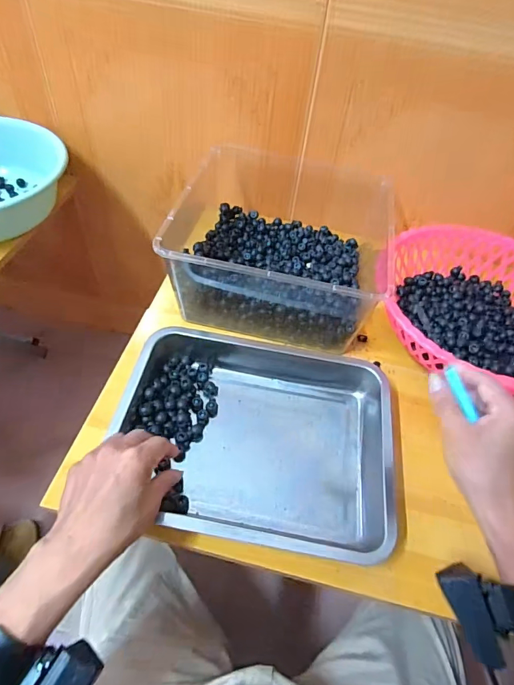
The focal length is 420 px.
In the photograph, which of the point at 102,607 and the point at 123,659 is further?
the point at 102,607

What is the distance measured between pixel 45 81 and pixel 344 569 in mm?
868

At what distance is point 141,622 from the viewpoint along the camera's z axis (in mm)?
512

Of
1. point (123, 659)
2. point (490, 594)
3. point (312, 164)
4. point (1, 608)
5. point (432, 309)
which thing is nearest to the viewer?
point (1, 608)

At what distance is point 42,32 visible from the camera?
2.154 ft

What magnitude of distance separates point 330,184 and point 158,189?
0.33 meters

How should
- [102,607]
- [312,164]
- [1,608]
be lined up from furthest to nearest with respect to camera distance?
[312,164] > [102,607] > [1,608]

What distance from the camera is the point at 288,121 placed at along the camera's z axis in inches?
26.50

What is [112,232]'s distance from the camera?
0.95 meters

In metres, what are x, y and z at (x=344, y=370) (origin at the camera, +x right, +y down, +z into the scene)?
(0.116, 0.037, 0.560)

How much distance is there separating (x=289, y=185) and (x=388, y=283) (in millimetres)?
261

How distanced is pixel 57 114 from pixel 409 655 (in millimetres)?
993

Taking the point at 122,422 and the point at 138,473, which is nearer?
the point at 138,473

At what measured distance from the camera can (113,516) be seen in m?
0.35

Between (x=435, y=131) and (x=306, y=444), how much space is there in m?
0.52

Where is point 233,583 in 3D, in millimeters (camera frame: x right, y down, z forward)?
(-48, 494, 874)

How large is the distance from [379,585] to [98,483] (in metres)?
0.30

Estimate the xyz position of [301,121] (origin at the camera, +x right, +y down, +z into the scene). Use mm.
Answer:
(71, -356, 668)

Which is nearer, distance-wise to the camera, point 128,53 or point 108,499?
point 108,499

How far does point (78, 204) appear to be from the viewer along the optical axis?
2.894 feet

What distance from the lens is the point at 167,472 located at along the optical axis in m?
0.44

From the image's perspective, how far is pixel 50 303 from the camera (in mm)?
1096

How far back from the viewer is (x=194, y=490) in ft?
1.56
